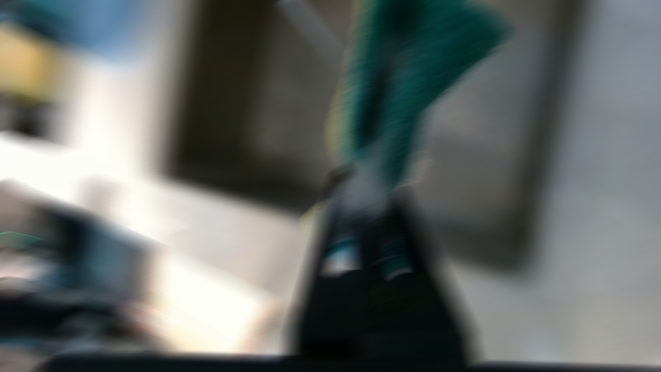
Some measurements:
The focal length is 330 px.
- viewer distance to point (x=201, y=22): 0.516 metres
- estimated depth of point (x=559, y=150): 0.285 metres
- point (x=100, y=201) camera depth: 0.596 metres
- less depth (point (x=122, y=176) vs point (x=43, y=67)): point (x=122, y=176)
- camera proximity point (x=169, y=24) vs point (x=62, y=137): point (x=169, y=24)
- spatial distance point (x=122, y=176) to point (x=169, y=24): 0.264 metres
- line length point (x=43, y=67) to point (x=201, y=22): 0.394 metres
